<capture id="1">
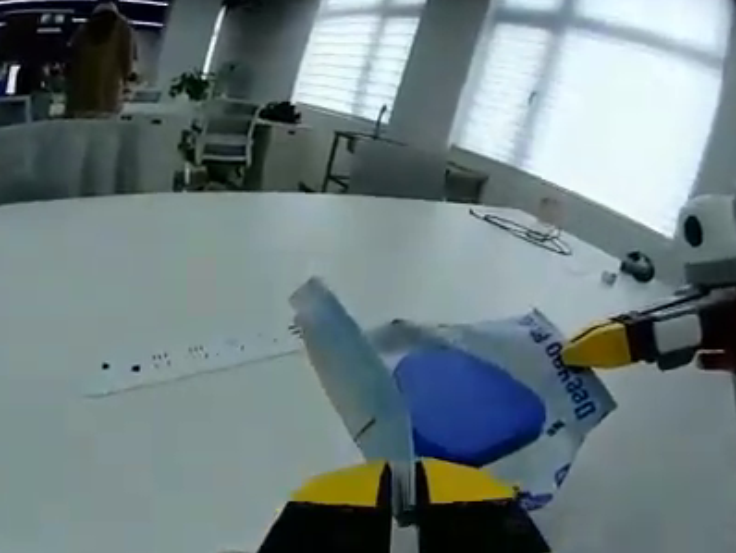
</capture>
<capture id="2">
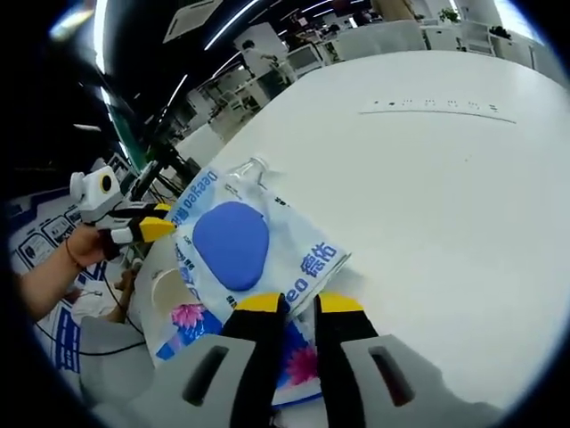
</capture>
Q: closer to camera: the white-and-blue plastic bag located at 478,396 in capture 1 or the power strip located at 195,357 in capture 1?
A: white-and-blue plastic bag
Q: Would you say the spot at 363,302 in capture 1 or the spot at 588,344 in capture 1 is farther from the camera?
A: spot at 363,302 in capture 1
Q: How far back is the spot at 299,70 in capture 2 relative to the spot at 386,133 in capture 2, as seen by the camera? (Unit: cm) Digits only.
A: 195.2
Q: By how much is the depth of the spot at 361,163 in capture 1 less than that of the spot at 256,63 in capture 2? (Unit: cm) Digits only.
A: 105.9
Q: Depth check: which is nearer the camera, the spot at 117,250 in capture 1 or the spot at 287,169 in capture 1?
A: spot at 117,250 in capture 1
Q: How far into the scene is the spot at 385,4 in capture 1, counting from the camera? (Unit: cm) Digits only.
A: 307.1
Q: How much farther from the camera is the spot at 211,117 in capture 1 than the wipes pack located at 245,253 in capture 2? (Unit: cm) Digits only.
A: 263.1
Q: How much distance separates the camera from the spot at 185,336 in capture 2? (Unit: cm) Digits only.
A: 11.4
